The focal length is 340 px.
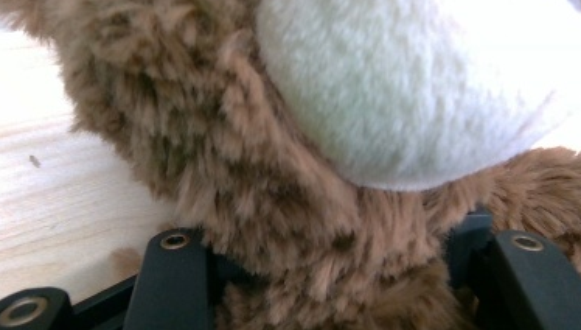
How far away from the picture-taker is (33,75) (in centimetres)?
15.3

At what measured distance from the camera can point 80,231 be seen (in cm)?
14.2

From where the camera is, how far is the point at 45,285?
0.134 meters

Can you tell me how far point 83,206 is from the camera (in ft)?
0.475

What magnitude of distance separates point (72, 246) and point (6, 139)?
5.3cm

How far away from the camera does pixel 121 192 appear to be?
15.0 cm

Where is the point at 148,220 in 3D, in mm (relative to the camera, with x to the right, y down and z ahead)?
(-63, 24, 150)

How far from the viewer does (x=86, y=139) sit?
152 millimetres

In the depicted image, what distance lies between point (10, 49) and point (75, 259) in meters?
0.099

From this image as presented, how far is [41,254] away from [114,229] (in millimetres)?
27

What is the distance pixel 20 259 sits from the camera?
0.134m

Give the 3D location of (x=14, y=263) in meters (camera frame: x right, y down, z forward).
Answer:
(-0.108, 0.039, 0.133)

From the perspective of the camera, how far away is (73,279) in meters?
0.137

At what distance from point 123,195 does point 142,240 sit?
0.071 ft

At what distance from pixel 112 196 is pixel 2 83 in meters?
0.068

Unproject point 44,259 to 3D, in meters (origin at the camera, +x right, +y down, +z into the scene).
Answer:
(-0.098, 0.038, 0.136)

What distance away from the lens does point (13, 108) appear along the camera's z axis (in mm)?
148
